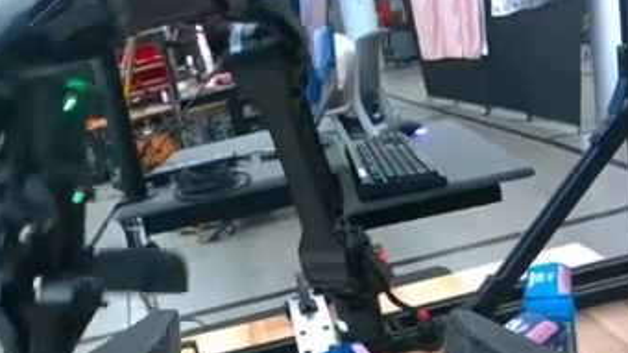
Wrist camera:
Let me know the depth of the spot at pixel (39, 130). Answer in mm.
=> ~353mm
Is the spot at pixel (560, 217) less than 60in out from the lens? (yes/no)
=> yes
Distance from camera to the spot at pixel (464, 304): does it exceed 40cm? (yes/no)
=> yes
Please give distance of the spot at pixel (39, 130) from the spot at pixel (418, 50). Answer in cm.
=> ~546.4cm
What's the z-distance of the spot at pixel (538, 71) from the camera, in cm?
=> ~459.6cm
